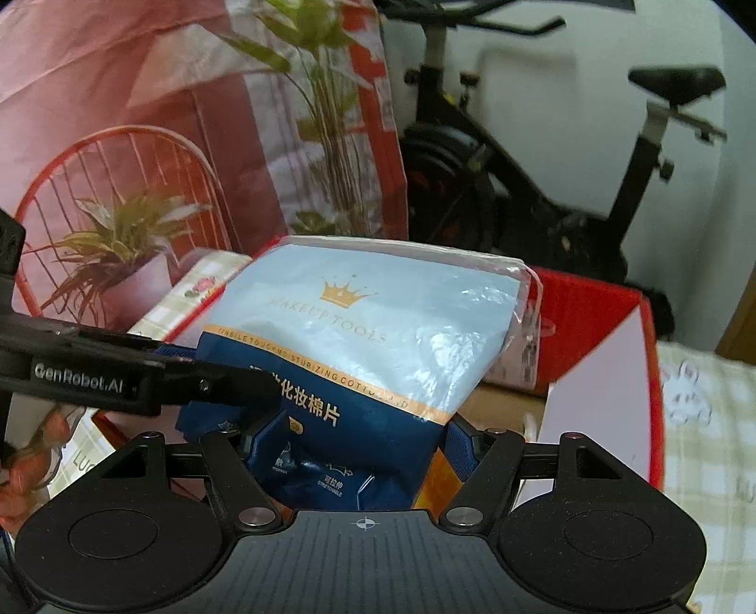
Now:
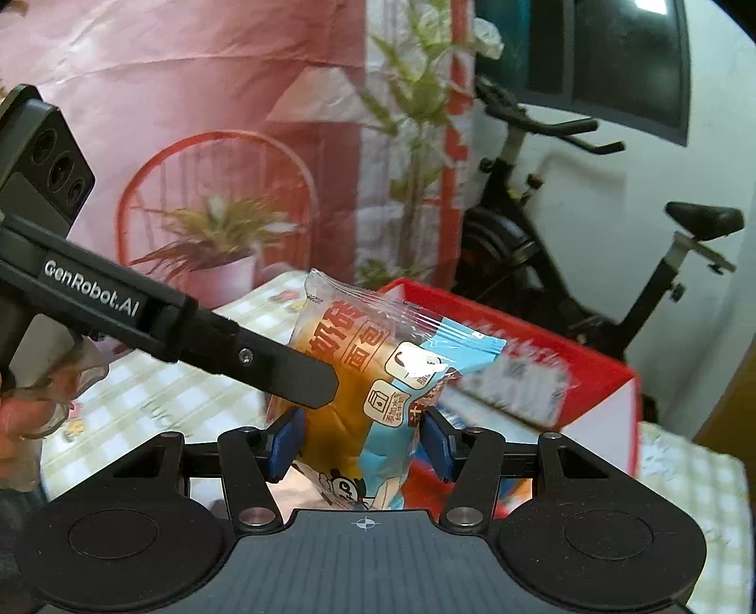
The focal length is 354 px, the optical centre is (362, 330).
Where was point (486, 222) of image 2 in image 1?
[428, 136]
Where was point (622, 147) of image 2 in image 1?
[561, 22]
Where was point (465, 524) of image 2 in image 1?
on the gripper
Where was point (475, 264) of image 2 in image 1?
[429, 184]
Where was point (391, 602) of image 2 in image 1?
on the gripper
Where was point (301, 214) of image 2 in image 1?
[200, 191]
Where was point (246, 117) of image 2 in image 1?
[104, 114]
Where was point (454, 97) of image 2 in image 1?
[349, 12]
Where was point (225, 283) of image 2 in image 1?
[141, 290]
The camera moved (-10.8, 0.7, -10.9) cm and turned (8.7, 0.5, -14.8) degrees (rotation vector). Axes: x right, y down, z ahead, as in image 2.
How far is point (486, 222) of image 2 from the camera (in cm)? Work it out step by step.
In image 1: (428, 136)
Lens distortion: too large to triangulate
Depth by eye ≈ 105.3 cm
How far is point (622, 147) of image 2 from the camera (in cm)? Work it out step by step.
In image 1: (561, 22)
Lens distortion: too large to triangulate
Depth by eye ≈ 75.7 cm
